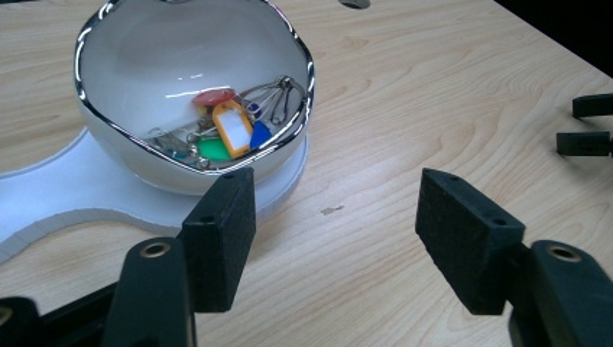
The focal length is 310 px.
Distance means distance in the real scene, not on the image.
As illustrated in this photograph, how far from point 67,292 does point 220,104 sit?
14.8 cm

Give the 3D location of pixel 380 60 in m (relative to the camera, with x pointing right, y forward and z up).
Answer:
(0.087, 0.366, 0.133)

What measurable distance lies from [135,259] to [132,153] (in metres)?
0.109

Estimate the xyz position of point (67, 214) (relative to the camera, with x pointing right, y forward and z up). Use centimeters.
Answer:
(-15.1, 19.6, -2.6)

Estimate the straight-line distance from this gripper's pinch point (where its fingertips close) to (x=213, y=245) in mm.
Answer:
54

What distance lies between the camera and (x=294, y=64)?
208 mm

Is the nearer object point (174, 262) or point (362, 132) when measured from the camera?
point (174, 262)

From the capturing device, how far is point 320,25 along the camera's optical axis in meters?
0.388

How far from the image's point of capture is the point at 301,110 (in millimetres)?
187

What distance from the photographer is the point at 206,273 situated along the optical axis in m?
0.072

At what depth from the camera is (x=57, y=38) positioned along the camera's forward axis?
300 mm

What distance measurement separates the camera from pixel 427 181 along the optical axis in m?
0.095

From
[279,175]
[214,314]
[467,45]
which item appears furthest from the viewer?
[467,45]

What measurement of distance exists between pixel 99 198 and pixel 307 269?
14.4 centimetres

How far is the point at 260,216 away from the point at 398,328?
0.384ft

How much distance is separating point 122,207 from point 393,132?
234 mm

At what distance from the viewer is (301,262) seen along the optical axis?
21.5 centimetres

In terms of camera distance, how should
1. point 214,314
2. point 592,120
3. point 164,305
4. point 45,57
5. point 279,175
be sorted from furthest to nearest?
1. point 592,120
2. point 45,57
3. point 279,175
4. point 214,314
5. point 164,305

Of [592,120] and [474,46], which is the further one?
[474,46]

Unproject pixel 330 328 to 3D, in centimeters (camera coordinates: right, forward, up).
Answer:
(1.5, 19.4, -9.6)

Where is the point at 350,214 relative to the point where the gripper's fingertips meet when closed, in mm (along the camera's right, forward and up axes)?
(24, 128, -24)

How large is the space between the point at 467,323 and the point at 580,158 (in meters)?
0.241

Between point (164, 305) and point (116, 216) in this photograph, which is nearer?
point (164, 305)

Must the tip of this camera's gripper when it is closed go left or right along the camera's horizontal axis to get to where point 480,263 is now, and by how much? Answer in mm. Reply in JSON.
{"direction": "right", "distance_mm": 30}

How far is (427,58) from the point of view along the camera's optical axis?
384mm

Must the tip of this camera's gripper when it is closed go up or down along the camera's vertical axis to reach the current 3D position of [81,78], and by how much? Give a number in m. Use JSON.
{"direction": "up", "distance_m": 0.053}

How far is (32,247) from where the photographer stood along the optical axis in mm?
192
